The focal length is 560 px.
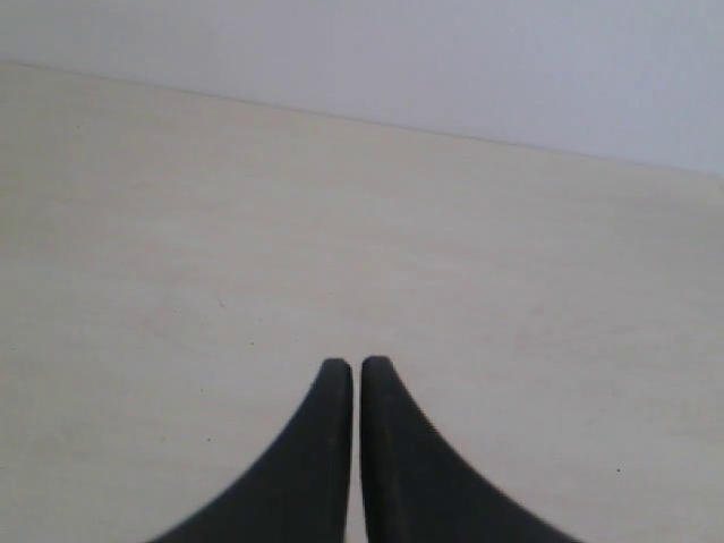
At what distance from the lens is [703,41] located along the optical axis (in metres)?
0.57

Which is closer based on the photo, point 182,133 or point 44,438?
point 44,438

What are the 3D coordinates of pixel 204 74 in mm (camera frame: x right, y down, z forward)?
(-183, -230, 645)

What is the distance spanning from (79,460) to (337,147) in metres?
0.40

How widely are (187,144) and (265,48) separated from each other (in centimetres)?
15.2

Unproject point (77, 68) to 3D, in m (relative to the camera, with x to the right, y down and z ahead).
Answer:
(-0.337, -0.240, 0.658)

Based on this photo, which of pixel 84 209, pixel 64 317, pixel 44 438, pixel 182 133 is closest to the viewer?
pixel 44 438

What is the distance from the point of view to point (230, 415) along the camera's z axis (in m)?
0.32

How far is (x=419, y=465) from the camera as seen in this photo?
7.9 centimetres

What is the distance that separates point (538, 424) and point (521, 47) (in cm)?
41.8

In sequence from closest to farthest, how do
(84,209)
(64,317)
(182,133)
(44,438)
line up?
1. (44,438)
2. (64,317)
3. (84,209)
4. (182,133)

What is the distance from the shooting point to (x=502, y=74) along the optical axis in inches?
23.98

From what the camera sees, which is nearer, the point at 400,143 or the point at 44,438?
the point at 44,438

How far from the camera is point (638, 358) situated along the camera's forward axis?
0.40 metres

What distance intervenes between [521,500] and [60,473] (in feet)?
0.77

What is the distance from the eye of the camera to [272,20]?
1.956ft

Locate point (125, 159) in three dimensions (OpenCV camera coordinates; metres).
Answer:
(-0.220, -0.105, 0.519)

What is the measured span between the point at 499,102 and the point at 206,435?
1.611ft

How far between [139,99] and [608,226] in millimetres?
515

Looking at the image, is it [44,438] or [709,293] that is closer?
[44,438]

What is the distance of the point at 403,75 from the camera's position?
62.1 cm

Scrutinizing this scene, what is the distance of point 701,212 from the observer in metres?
0.58

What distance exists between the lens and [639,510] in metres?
0.30
